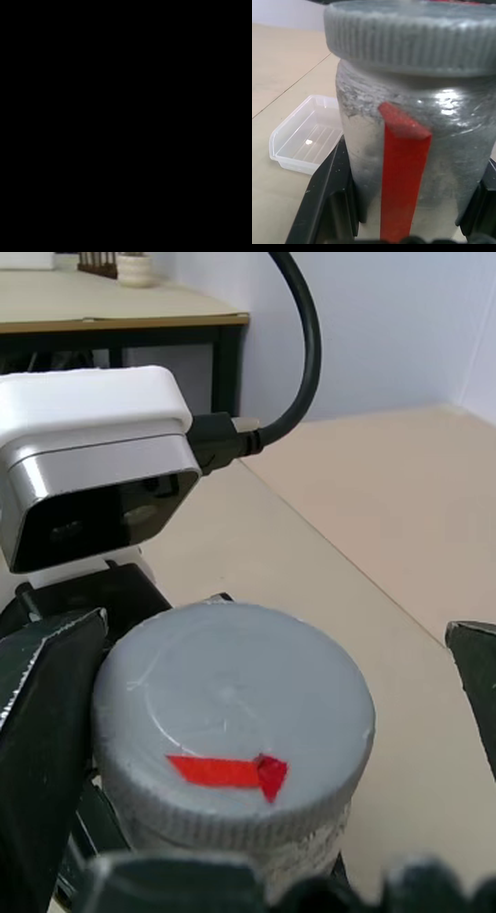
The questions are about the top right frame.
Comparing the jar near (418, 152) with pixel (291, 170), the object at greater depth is pixel (291, 170).
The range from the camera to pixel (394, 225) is 6 centimetres.
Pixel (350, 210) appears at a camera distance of 6 centimetres.
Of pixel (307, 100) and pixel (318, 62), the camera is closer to pixel (307, 100).
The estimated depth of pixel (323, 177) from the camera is 6 centimetres.
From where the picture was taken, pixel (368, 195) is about 6 centimetres away.
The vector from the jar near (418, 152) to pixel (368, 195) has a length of 2 centimetres.
